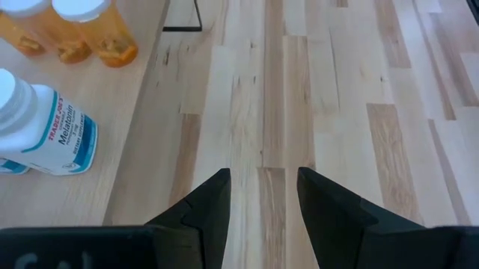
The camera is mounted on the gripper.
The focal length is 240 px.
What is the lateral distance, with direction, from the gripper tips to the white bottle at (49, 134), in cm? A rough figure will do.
The lateral offset of the white bottle at (49, 134) from the gripper fingertips is 14 cm to the left.

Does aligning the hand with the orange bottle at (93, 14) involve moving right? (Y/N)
N

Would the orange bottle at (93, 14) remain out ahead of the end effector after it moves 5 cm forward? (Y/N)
Y

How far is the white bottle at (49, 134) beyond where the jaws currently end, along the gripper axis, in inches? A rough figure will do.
Along the tool axis, the white bottle at (49, 134) sits beyond the tool tip by 2 in.

